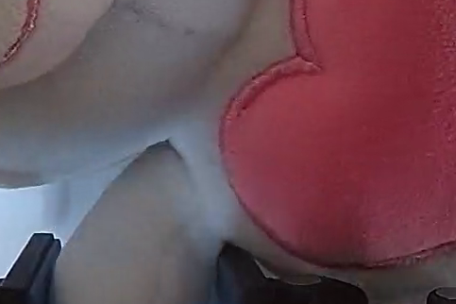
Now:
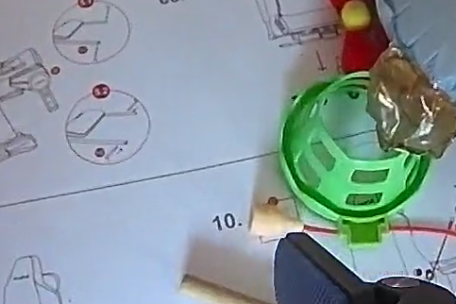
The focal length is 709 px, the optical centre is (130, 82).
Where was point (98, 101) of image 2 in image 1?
out of view
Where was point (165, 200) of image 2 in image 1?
out of view
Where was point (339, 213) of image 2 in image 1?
out of view
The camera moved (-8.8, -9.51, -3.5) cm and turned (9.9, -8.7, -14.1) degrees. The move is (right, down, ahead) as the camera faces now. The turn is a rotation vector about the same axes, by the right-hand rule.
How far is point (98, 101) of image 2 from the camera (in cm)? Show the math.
In image 1: out of view, so can't triangulate
Depth by eye ~ 30.4 cm
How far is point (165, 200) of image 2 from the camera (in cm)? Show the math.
In image 1: out of view, so can't triangulate
Depth by eye ~ 27.9 cm
